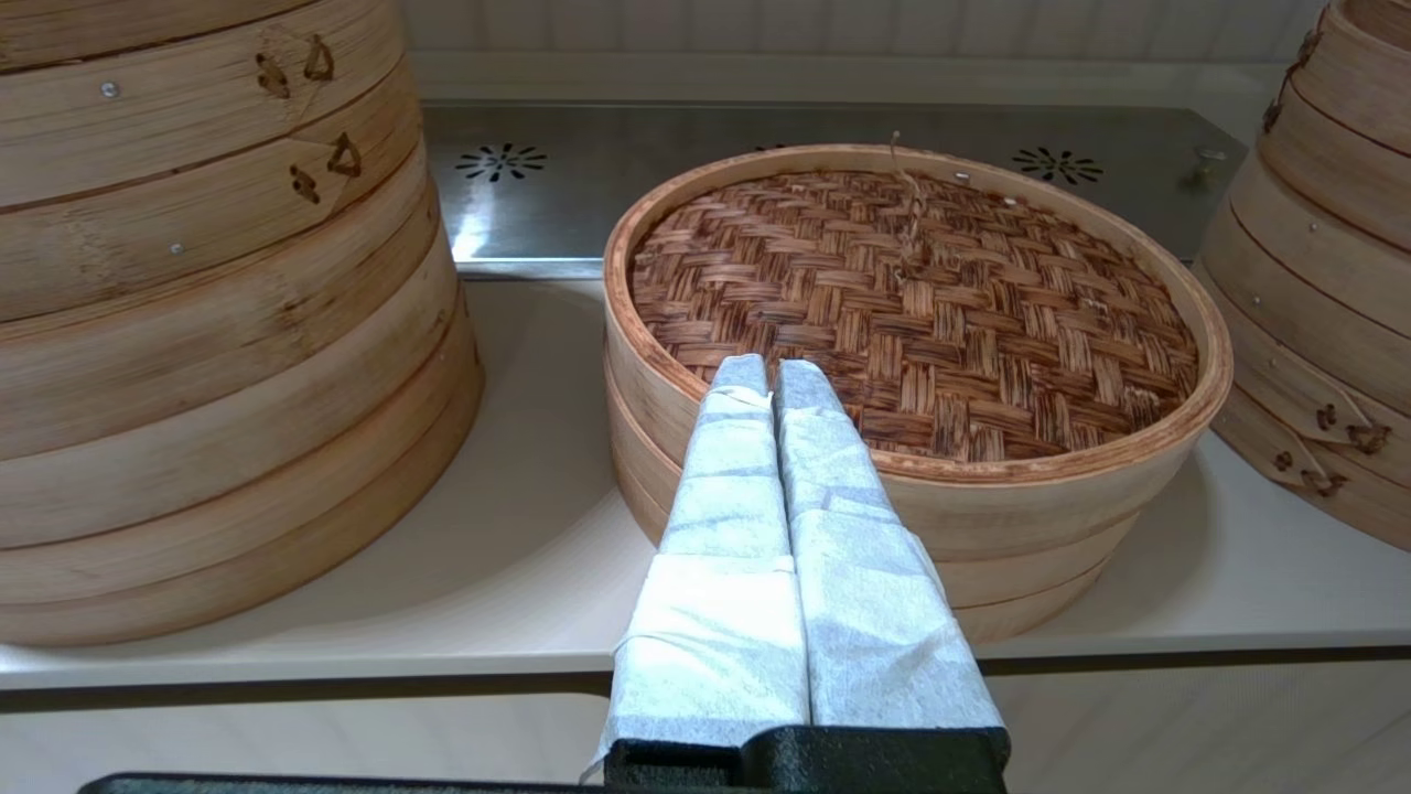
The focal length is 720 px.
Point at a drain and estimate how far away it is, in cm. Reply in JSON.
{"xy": [492, 161], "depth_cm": 60.0}
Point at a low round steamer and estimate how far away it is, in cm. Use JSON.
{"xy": [992, 511], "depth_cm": 24.0}
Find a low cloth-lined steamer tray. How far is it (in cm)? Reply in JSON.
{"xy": [1006, 326], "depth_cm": 29.2}
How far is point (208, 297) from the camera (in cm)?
23.9
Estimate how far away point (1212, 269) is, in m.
0.404
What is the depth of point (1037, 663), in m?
0.325
